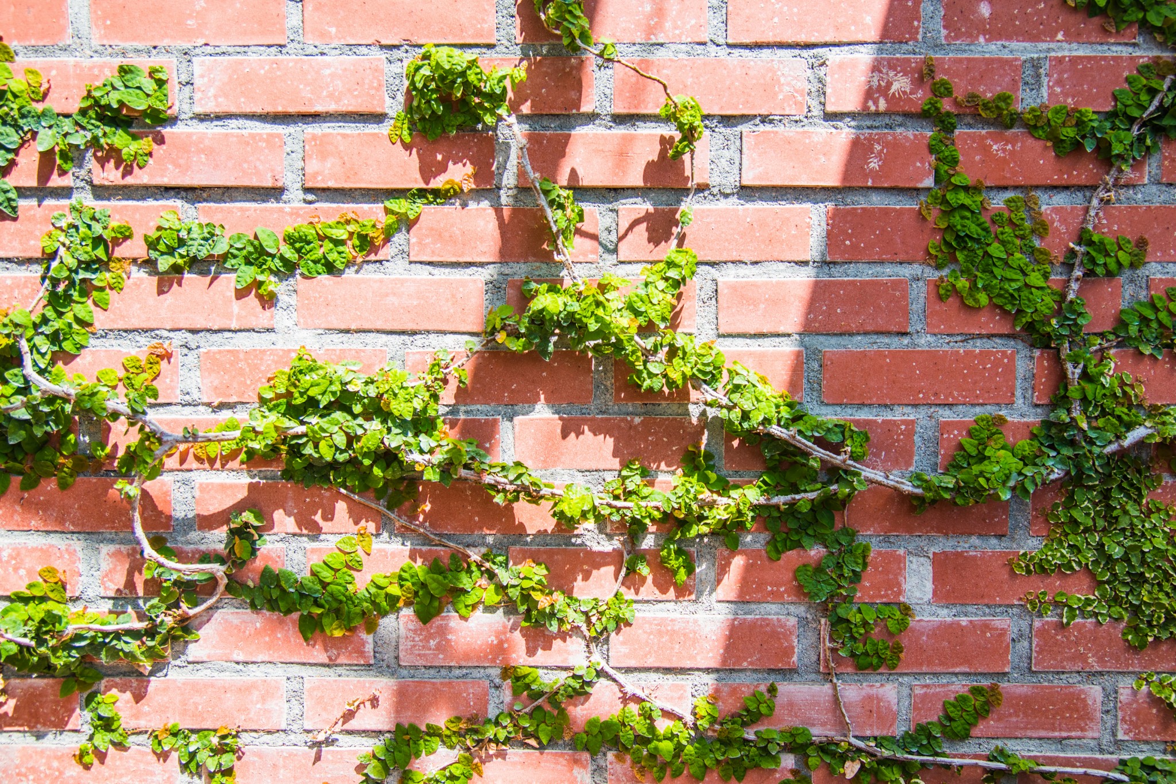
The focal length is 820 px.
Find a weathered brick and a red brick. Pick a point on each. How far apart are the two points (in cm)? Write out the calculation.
Weathered brick: at (813, 306), depth: about 85.9 cm
Red brick: at (909, 81), depth: about 84.3 cm
Difference in the image plane: about 24.9 cm
Depth difference = 85.9 - 84.3 = 1.6 cm
Straight-line distance = sqrt(difference in the image plane^2 + depth difference^2) = sqrt(24.9^2 + 1.6^2) = 25.0 cm
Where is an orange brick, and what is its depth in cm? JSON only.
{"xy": [714, 84], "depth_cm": 83.8}
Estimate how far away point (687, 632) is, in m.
0.874
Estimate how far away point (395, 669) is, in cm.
87.8
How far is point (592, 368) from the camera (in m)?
0.861
